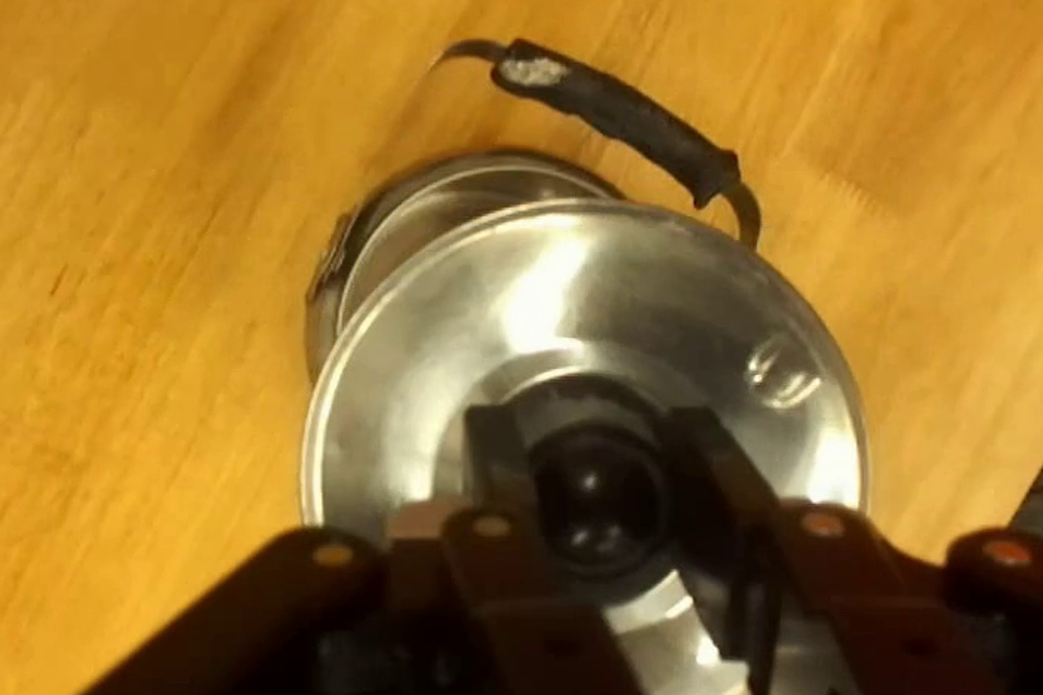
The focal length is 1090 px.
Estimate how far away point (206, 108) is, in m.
0.360
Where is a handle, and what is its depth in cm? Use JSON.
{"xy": [694, 171], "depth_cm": 31.2}
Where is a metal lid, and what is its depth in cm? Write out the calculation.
Position in the image: (575, 286)
Edges: (318, 380), (836, 345)
Size in the image = sqrt((836 - 318)^2 + (380 - 345)^2) = 519 px
True size: about 8.7 cm
Depth = focal length * true size / size in the image = 1090 * 8.7 / 519 = 18.3 cm
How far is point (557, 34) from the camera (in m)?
0.368
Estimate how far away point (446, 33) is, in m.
0.365
